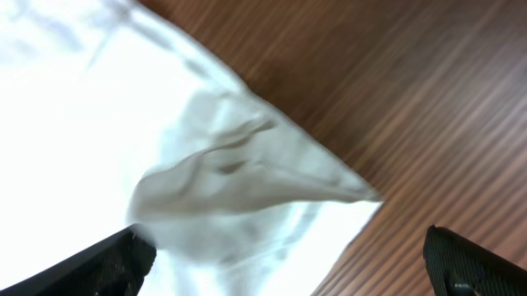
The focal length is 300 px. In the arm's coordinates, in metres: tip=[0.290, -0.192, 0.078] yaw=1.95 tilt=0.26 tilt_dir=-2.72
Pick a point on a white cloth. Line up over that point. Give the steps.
White cloth: pixel (144, 142)
Going straight down, the gripper lands at: (291, 163)
Offset right in the picture: about -0.091 m
Offset up in the picture: about 0.013 m
Picture right, in the arm's axes = (cos(yaw), sin(yaw)) = (cos(1.95), sin(1.95)) = (-0.370, 0.929)
Picture up, in the arm's axes = (-sin(yaw), cos(yaw)) = (-0.929, -0.370)
Move = offset right * picture right + offset up * picture up = -0.091 * (-0.370, 0.929) + 0.013 * (-0.929, -0.370) = (0.022, -0.089) m
New position = tip + move = (0.290, -0.192) + (0.022, -0.089) = (0.312, -0.281) m
Distance to move = sqrt(0.022^2 + (-0.089)^2) = 0.092 m
Lined up already (within 0.02 m)? 0.092 >= 0.02, so no
